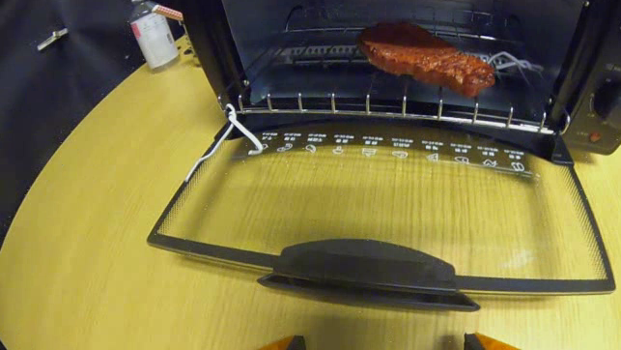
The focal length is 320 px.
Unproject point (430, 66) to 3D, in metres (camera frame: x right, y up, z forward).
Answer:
(0.071, 0.082, 0.180)

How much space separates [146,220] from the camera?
0.790ft

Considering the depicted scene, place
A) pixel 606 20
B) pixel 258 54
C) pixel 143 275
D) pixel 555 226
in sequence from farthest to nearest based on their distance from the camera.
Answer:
pixel 258 54 > pixel 143 275 > pixel 555 226 > pixel 606 20

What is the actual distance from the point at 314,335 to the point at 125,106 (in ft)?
1.51

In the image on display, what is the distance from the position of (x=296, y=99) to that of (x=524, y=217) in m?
0.19

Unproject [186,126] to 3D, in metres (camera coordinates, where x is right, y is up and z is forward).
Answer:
(-0.136, 0.063, 0.323)

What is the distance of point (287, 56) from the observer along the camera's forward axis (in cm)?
27.1

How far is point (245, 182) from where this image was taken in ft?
0.80

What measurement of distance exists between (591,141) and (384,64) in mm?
166

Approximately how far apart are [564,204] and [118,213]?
37.6 cm

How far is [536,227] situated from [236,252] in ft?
0.62

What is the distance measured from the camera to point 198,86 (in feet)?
1.27

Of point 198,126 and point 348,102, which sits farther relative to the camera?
point 198,126

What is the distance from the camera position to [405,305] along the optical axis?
0.14 metres

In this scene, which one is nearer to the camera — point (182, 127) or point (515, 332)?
point (515, 332)

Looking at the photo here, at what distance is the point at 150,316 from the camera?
0.598 ft

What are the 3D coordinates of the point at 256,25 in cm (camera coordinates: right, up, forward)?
(-5.1, 14.1, 23.2)

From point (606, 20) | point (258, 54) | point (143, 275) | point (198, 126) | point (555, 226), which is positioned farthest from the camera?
point (198, 126)

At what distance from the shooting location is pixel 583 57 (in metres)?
0.13

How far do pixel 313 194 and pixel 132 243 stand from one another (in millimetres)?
159

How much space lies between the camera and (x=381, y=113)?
21.7cm

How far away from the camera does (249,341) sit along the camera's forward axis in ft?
0.52
